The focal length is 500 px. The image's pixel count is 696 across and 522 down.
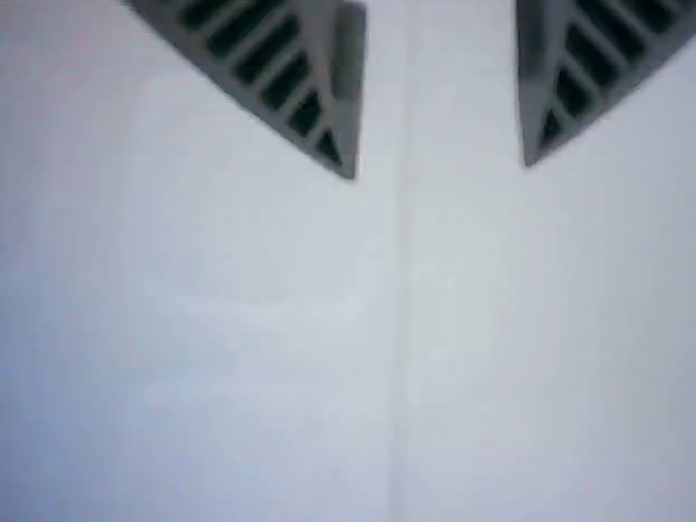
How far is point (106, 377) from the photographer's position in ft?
0.780

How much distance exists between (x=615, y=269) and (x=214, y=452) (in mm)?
205

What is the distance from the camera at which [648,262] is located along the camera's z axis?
0.772 feet

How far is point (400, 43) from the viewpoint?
236mm

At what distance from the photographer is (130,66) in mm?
238

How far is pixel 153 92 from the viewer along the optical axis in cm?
23.8

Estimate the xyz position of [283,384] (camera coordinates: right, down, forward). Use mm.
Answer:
(-30, 58, 237)

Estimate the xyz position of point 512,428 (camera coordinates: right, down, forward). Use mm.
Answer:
(76, 78, 237)

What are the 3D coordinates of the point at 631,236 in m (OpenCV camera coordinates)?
(0.130, -0.011, 0.235)

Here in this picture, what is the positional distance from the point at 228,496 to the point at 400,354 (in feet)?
0.344

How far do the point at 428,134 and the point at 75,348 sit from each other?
0.640 ft

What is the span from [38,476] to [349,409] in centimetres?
15.2

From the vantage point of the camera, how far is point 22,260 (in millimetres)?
238

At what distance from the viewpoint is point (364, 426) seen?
23.7 centimetres

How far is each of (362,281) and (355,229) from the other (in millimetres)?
25

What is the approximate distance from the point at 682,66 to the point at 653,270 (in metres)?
0.095

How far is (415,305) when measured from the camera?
237mm

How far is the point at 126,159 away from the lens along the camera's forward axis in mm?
237
